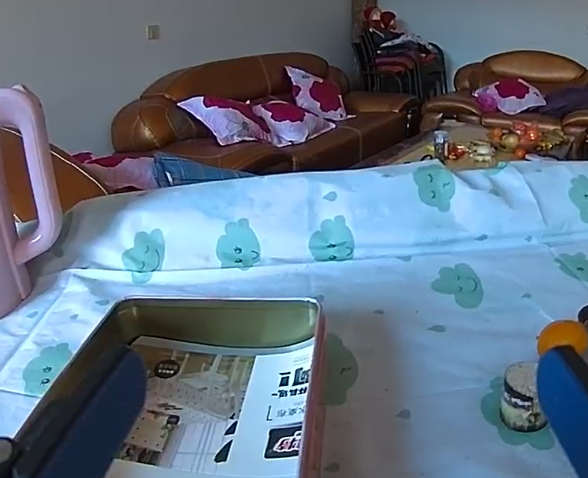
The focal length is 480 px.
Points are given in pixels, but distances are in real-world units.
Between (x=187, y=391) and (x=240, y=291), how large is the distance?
5.27 inches

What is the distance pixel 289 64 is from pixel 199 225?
3036 millimetres

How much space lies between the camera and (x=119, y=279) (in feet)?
1.451

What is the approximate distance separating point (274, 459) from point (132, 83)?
2.673 m

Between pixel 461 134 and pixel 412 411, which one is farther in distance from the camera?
pixel 461 134

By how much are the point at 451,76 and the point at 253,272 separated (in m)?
4.085

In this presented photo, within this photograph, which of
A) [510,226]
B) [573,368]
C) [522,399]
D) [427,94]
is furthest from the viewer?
[427,94]

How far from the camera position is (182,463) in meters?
0.240

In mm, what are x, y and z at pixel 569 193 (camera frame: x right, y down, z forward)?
(299, -47, 450)

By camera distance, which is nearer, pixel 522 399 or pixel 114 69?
pixel 522 399

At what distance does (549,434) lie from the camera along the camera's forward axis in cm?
22.7

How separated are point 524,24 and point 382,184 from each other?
3.978m

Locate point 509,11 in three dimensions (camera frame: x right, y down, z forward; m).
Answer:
(1.870, -1.997, 3.494)

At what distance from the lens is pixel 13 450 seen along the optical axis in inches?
2.68

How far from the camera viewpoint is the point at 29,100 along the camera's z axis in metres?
0.368

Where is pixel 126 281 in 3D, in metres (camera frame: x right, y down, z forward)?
(-0.164, 0.042, 0.439)

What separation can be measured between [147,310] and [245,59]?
2.932 meters

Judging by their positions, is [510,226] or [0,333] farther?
[510,226]

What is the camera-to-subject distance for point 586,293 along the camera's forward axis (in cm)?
34.6

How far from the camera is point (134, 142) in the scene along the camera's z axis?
234.9 centimetres

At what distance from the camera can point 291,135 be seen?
2.525m

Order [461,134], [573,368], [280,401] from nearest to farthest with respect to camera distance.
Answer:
[573,368] → [280,401] → [461,134]

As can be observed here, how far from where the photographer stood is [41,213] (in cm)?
41.0
